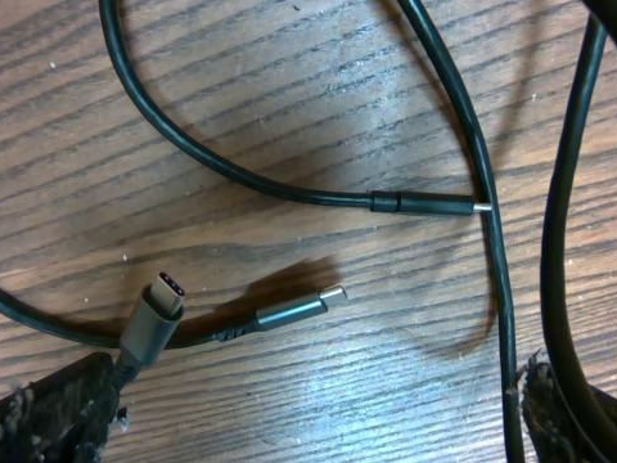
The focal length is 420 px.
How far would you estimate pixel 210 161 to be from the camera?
0.12 meters

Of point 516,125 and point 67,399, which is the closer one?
point 67,399

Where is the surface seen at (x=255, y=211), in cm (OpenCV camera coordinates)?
(-1.6, -0.6, 13.1)

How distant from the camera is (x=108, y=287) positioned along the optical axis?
13.6 centimetres

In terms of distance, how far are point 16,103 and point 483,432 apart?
18.8cm

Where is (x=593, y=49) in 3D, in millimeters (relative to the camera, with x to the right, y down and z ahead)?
(83, -53, 117)

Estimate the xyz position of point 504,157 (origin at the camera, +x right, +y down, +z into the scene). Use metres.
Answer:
(0.061, -0.023, 0.127)

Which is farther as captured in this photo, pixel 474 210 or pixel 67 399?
pixel 474 210

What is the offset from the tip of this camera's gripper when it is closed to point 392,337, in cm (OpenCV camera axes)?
(2.5, 0.2, 4.6)

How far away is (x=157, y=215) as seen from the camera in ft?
0.43

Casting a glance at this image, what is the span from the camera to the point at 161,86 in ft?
0.40

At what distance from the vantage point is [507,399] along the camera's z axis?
0.15 meters

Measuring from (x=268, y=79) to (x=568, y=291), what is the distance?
0.12 meters

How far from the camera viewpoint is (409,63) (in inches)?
4.75

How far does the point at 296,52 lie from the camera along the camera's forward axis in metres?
0.12

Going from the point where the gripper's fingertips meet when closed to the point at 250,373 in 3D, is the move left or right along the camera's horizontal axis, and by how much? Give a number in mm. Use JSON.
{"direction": "left", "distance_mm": 23}

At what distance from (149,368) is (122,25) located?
4.20 inches

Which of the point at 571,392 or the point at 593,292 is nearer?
the point at 571,392

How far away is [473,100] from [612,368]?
0.11 metres

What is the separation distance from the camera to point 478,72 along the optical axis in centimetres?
12.1

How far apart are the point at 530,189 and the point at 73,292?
14.9 centimetres

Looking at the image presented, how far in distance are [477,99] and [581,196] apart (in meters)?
0.05

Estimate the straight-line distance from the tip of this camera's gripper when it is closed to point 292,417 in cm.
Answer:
6.2

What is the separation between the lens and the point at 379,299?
0.452 ft

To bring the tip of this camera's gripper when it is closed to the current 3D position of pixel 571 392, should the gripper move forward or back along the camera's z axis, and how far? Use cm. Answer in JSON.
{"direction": "back", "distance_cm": 1.9}
